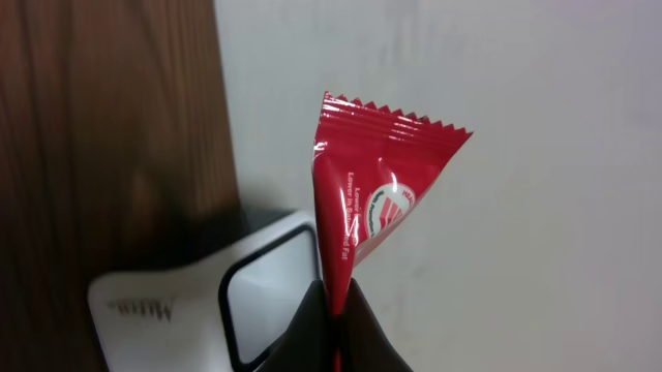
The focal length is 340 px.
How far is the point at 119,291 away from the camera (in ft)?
0.55

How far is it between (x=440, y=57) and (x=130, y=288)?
0.24 m

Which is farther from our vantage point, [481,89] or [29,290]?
[481,89]

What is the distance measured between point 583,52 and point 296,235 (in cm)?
22.0

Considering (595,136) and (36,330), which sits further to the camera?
(595,136)

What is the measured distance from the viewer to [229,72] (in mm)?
283

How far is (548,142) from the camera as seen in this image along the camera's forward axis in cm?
23.3

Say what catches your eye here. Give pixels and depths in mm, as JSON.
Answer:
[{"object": "white scanner", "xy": [197, 299], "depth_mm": 167}]

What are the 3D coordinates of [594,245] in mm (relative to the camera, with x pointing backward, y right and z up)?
(-244, 196, -45)

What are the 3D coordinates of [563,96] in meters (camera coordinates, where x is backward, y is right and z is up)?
(-0.223, 0.158, 0.059)

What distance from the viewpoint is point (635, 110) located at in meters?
0.21

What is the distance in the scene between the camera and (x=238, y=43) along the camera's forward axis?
274 mm

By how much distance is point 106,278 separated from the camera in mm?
167

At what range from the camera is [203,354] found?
0.17 metres

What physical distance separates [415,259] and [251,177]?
161 mm

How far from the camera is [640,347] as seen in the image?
258 mm

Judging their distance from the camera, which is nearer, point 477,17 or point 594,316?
point 477,17

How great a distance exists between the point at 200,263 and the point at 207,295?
17 millimetres
